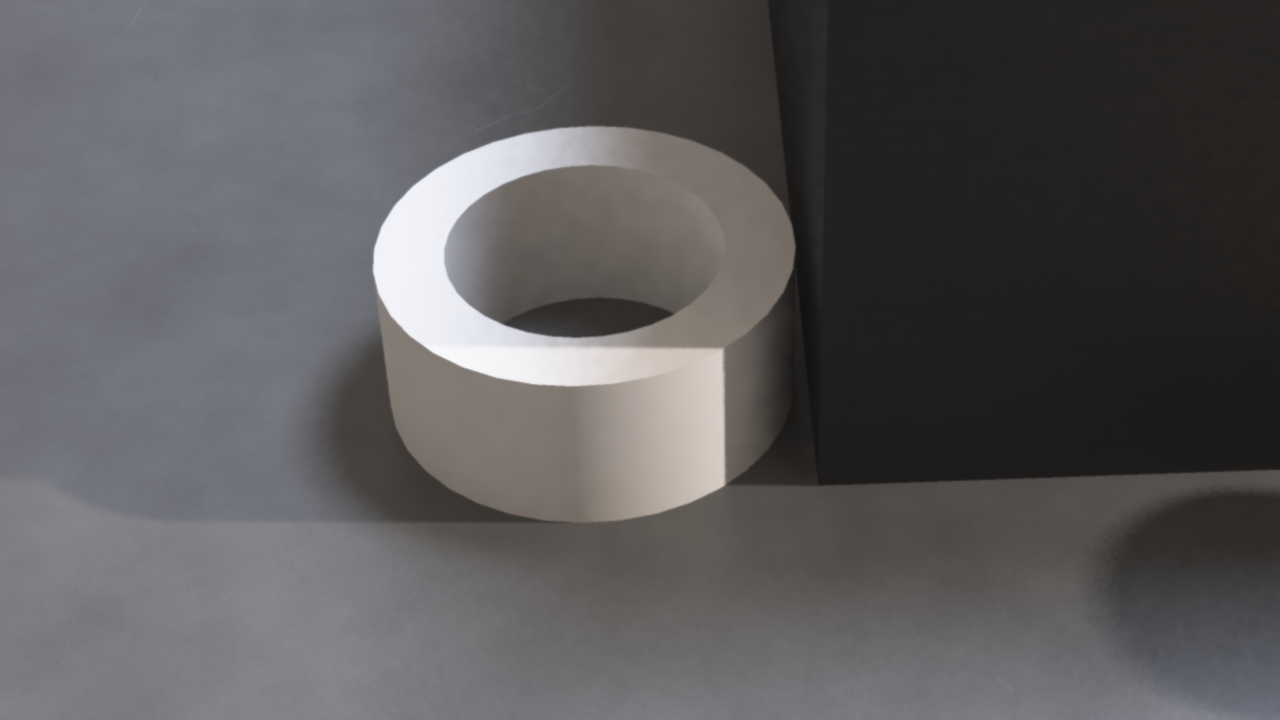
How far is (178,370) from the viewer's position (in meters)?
0.708

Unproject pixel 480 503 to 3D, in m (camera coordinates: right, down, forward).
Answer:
(-0.043, 0.038, 0.662)

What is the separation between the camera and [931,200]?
602 millimetres

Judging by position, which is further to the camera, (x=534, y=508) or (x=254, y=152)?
(x=254, y=152)

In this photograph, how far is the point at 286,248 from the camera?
29.54 inches

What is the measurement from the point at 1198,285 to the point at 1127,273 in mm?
19

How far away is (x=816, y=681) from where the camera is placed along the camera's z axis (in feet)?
2.000

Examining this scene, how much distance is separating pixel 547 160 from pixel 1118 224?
172mm

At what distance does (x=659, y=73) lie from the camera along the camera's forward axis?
2.677 ft

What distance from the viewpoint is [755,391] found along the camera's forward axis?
65.5 cm

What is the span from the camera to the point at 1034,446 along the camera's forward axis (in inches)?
25.78

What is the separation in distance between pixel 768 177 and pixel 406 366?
166 millimetres

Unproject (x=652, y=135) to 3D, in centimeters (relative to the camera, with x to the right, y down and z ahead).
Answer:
(0.4, -6.4, 70.6)

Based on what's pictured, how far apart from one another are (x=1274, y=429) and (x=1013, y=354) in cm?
7.7

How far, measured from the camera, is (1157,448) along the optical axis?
2.152 ft

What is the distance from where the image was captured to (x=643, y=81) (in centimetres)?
81.3

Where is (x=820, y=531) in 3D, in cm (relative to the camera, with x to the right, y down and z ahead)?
(4.7, 4.5, 65.0)

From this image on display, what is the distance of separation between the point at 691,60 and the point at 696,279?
0.140 meters

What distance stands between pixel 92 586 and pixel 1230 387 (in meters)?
0.301
